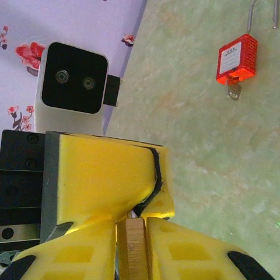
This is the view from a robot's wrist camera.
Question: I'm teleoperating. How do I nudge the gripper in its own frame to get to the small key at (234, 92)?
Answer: 12.0 cm right; 1.4 cm up; 18.6 cm forward

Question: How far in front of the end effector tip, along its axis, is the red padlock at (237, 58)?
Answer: 19.5 cm

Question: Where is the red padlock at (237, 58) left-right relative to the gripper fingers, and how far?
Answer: 12.1 cm right

